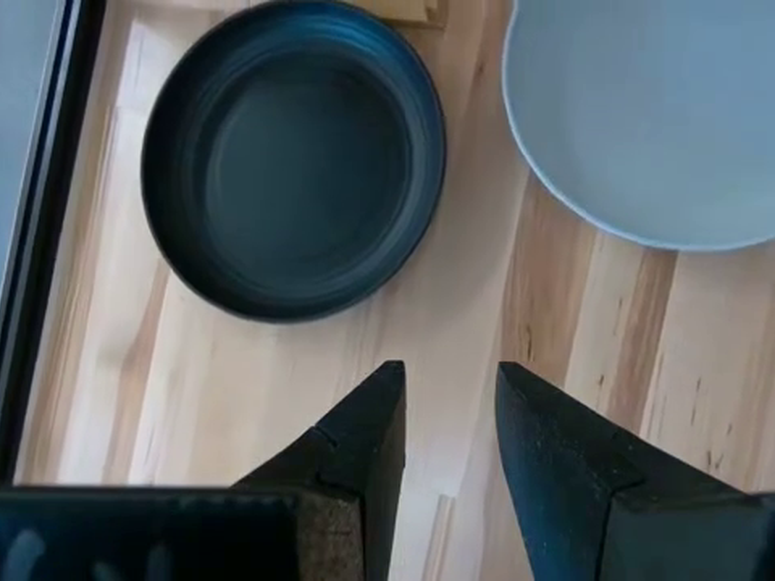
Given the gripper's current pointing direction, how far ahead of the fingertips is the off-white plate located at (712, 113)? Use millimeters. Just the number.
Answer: 201
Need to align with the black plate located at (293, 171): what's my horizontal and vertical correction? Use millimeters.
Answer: 85 to the left; 16 up
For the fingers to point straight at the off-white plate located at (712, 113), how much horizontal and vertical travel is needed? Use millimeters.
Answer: 153 to the right; 52 up
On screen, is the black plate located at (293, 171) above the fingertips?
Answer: yes
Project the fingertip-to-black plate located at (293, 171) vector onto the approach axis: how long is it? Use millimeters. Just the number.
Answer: 241
